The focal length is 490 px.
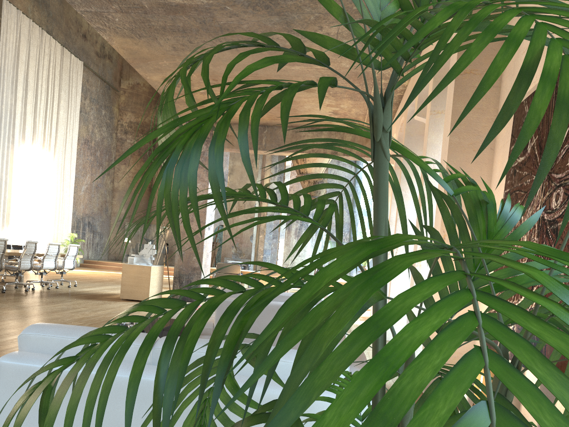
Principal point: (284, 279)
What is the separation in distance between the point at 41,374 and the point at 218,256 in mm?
23401

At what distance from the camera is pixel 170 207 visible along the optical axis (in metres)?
0.65

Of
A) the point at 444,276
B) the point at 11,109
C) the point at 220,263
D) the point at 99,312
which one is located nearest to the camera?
the point at 444,276

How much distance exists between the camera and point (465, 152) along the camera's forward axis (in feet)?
13.6

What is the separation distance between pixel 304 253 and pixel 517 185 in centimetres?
2038

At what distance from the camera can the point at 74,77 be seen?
20.1 m

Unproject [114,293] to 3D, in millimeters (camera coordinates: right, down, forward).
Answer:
(-3836, 310, 11036)

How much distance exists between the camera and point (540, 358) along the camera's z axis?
29 centimetres

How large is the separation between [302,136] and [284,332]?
10165 millimetres

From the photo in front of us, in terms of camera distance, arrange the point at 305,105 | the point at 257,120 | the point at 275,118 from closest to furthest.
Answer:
the point at 257,120 < the point at 305,105 < the point at 275,118

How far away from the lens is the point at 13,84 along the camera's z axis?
16.4m

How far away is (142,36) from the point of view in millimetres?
6475

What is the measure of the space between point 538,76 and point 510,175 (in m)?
0.67

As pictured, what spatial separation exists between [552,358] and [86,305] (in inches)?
325

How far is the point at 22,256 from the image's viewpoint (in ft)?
31.6

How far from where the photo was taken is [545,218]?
282 cm

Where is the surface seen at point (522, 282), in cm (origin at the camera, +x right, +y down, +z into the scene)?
(37, 0, 76)

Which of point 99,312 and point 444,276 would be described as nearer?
point 444,276

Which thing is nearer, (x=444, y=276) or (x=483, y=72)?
(x=444, y=276)

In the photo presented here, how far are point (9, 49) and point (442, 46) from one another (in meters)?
19.6

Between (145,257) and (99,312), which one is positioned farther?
(145,257)

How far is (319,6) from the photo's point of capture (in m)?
5.34

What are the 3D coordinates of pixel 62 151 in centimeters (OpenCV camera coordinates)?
(-895, -516, 1969)
